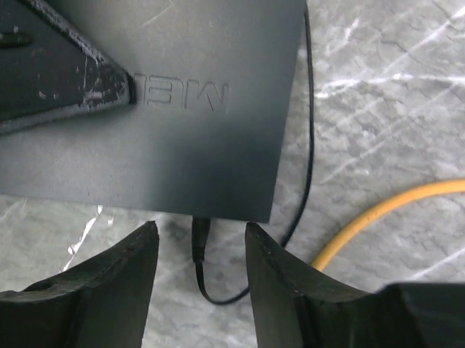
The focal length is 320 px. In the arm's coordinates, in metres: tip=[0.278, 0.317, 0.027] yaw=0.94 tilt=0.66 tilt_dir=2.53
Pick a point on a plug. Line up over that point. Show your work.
Plug: pixel (200, 241)
Where the gripper would land: (201, 222)
Gap right in the picture: about -0.001 m
Gap up in the picture: about -0.011 m
Picture right, in the arm's axes = (cos(yaw), sin(yaw)) = (cos(0.94), sin(0.94)) = (0.590, 0.808)
Picture up, in the arm's axes = (-sin(yaw), cos(yaw)) = (-0.808, 0.590)
Move = gap right * picture right + gap up * picture up = -0.001 * (0.590, 0.808) + (-0.011) * (-0.808, 0.590) = (0.008, -0.007) m
Target = tip + move = (0.278, 0.317) + (0.008, -0.007) = (0.286, 0.310) m
Length of the move = sqrt(0.008^2 + (-0.007)^2) = 0.011 m
Lined up before moving (within 0.02 m)? 0.011 < 0.02, so yes
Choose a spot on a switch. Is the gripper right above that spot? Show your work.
Switch: pixel (189, 143)
Where the gripper would land: (201, 222)
Gap right in the picture: about -0.003 m
Gap up in the picture: about 0.041 m
Picture right, in the arm's axes = (cos(yaw), sin(yaw)) = (cos(0.94), sin(0.94)) = (0.590, 0.808)
Picture up, in the arm's axes = (-sin(yaw), cos(yaw)) = (-0.808, 0.590)
Move = gap right * picture right + gap up * picture up = -0.003 * (0.590, 0.808) + 0.041 * (-0.808, 0.590) = (-0.035, 0.022) m
Target = tip + move = (0.278, 0.317) + (-0.035, 0.022) = (0.243, 0.339) m
Length of the move = sqrt((-0.035)^2 + 0.022^2) = 0.041 m
Lined up (within 0.02 m)? 0.041 >= 0.02, so no
